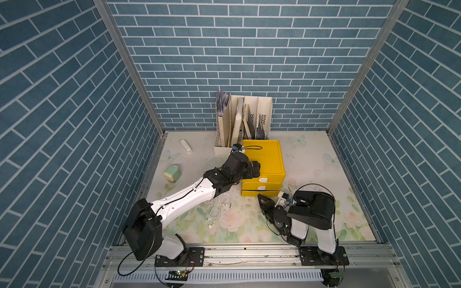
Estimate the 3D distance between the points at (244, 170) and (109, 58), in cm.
75.8
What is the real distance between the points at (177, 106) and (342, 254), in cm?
116.0
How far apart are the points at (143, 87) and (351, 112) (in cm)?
122.0
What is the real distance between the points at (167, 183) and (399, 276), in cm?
112.5
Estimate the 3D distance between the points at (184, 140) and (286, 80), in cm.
71.5
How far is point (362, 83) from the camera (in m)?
0.962
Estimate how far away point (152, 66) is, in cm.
91.5
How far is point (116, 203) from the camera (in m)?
0.811
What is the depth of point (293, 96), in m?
1.063
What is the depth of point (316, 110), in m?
1.139
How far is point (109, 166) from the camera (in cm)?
76.7
